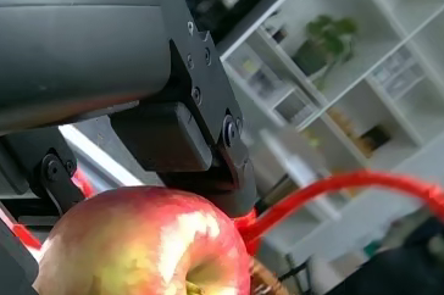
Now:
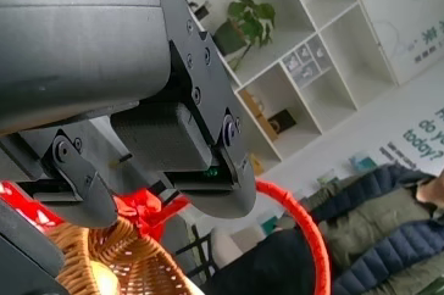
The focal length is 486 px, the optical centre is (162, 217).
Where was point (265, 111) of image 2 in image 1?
[356, 129]
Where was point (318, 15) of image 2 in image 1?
[406, 22]
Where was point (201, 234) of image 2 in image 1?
[297, 263]
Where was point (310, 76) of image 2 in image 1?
[402, 87]
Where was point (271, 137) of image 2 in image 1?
[365, 155]
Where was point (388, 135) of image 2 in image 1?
out of view
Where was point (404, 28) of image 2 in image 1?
out of view
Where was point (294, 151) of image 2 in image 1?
[391, 167]
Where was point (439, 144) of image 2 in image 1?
out of view
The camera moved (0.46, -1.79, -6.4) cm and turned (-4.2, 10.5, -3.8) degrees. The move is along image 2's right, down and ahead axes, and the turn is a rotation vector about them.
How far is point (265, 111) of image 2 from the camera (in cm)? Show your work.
Match in image 1: (356, 129)
Lens distortion: small
Without the rotation = (356, 129) rotated by (4.2, -10.5, 3.8) degrees = (267, 107)
Shift in y = 107 - 111 = -4 px, too small to triangulate
Depth by eye ≈ 427.6 cm
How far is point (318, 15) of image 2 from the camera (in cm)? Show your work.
Match in image 1: (406, 22)
Lens distortion: small
Without the rotation = (406, 22) rotated by (4.2, -10.5, 3.8) degrees = (321, 9)
Shift in y = 9 - 15 = -6 px, too small to triangulate
Depth by eye ≈ 366.3 cm
